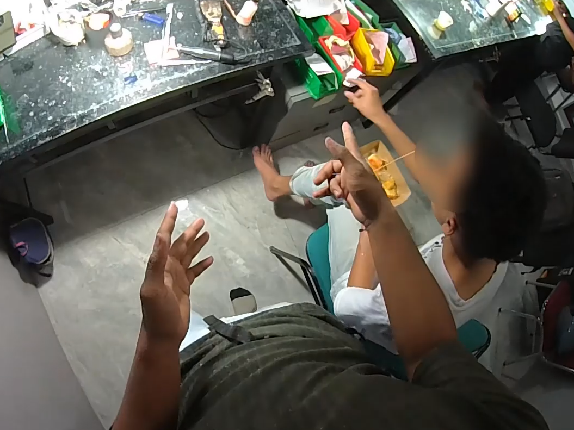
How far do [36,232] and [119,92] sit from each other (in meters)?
0.688

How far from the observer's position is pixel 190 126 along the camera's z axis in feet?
4.704

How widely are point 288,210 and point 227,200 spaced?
290 millimetres

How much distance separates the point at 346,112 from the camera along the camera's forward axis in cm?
138.9

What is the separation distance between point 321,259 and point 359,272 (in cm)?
25.9

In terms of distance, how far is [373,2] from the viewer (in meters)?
1.916

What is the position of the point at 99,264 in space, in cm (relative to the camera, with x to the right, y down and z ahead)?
(-78.6, 21.7, 124.7)

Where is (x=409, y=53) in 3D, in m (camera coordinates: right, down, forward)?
(0.492, -0.574, 1.084)

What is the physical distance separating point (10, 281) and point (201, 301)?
2.750 feet

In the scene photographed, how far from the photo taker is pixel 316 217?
1596 mm

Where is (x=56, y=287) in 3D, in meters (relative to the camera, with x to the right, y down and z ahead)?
(-0.977, 0.329, 1.176)

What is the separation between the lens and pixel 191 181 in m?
1.449

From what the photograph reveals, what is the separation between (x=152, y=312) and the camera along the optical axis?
32.8 centimetres

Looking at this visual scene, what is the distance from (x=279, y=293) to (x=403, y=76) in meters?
1.046

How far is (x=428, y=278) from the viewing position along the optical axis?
0.454 meters

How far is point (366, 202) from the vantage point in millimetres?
483

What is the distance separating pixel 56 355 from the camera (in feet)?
3.544
